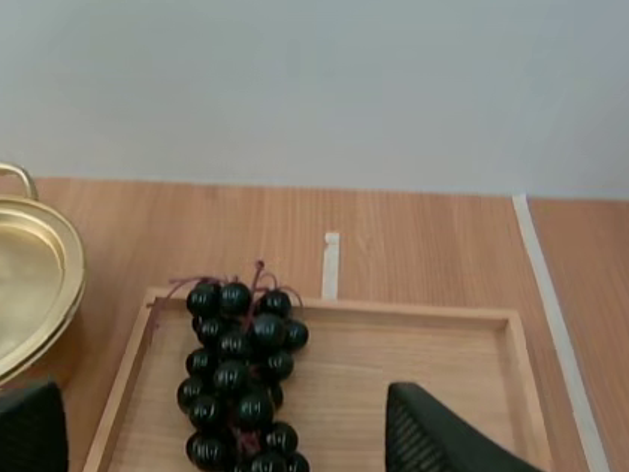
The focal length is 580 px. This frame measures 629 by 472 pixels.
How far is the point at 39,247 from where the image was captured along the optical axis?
0.38 metres

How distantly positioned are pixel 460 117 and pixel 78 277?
1.027ft

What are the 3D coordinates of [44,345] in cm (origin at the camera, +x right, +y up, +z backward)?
(-15.3, -6.2, -31.9)

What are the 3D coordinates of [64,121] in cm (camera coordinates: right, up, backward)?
(-21.6, 9.9, -49.4)

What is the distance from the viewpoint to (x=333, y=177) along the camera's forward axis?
1.710 feet

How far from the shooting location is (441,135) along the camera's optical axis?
485 millimetres

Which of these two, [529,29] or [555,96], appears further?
[555,96]

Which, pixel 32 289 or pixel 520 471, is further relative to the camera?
pixel 32 289

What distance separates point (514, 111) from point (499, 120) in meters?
0.01

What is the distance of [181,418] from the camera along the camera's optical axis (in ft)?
1.16

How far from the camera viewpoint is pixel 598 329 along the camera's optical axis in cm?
42.0

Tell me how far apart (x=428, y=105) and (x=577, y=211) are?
0.547 ft

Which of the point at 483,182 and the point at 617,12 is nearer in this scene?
the point at 617,12

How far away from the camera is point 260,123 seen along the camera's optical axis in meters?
0.48

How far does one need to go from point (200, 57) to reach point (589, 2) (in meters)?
0.28

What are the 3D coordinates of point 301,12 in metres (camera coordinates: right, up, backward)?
(-0.010, 0.159, -0.416)

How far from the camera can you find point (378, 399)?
0.37m

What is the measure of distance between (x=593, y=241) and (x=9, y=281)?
17.35 inches

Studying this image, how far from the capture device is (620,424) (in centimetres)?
36.6

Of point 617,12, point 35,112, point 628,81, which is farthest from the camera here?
point 35,112

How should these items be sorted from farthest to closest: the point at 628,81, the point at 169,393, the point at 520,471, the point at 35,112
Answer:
1. the point at 35,112
2. the point at 628,81
3. the point at 169,393
4. the point at 520,471

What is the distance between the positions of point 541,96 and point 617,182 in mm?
120

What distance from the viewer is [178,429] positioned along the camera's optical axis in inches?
13.76
